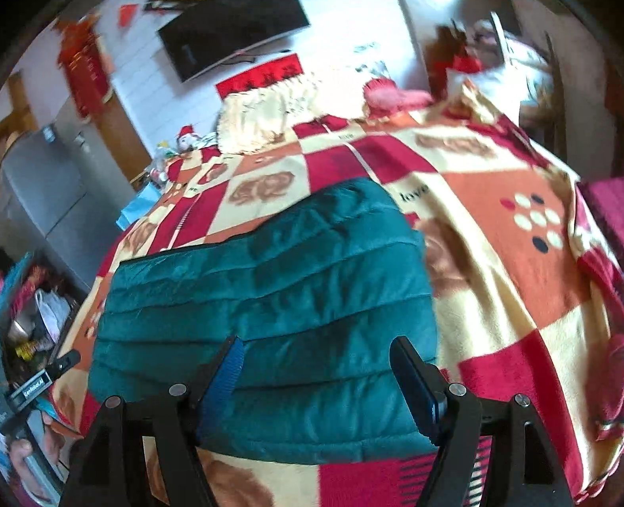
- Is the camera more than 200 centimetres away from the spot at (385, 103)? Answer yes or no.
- No
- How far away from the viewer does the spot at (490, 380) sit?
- It's about 15.5 centimetres away.
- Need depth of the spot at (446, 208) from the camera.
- 33.1 centimetres.
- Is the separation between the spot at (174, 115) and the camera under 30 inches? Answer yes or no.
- No
